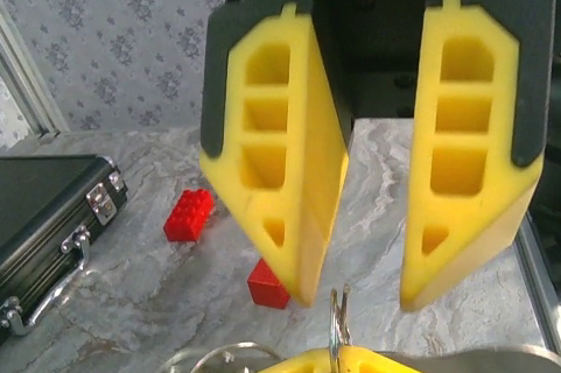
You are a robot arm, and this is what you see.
1. Edge to edge, how wide is the red block at [184, 225]?
(1) 7 centimetres (2) 24 centimetres (3) 4 centimetres (4) 13 centimetres
3
2. Work out how far the red block at [184, 225] is from the camera's viewpoint.
(1) 47 centimetres (2) 81 centimetres
1
3. i need the depth for the black case
(1) 189 centimetres (2) 90 centimetres (3) 43 centimetres
3
4. The red block at [184, 225] is how far from the black case at [23, 215]?
(1) 15 centimetres (2) 30 centimetres (3) 120 centimetres (4) 59 centimetres
1
